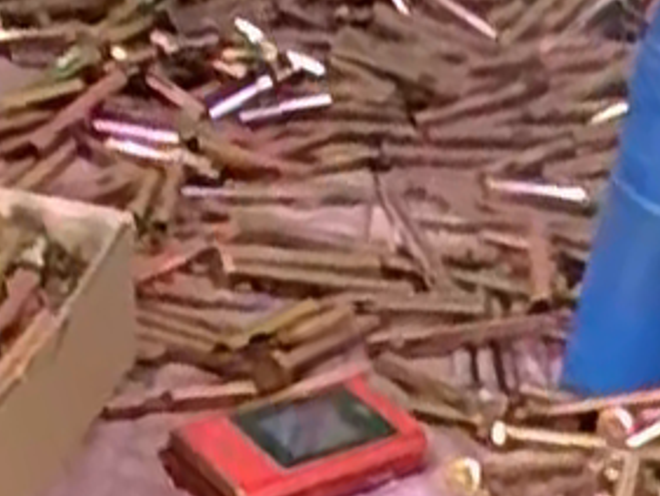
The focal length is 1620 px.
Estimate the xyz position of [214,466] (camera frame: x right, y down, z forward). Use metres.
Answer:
(-0.044, 0.085, 0.628)

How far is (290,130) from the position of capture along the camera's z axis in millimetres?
979

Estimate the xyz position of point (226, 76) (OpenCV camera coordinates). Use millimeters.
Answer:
(-61, -101, 963)

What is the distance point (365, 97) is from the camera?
1.007m

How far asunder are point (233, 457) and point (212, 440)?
0.48 inches

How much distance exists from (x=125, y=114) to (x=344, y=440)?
0.934 ft

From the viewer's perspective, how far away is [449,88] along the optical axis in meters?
1.022

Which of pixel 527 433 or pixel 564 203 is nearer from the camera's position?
pixel 527 433

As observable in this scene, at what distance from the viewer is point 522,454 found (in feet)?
2.361

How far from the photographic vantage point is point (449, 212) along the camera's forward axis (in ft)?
3.122

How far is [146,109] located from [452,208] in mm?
191

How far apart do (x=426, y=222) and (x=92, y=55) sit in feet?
0.740

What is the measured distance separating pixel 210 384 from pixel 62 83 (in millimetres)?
294

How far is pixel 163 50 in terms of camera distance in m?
1.026

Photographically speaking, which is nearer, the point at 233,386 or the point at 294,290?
the point at 233,386

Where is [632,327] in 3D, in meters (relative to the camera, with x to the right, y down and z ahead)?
(0.144, 0.038, 0.766)

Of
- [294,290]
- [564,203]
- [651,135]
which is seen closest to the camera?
[651,135]

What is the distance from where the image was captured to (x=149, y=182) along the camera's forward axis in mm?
865

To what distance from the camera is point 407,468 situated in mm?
683

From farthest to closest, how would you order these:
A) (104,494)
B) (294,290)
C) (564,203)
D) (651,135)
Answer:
(564,203)
(294,290)
(651,135)
(104,494)

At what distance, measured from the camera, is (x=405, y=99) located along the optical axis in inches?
39.67

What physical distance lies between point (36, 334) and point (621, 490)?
22.4 centimetres
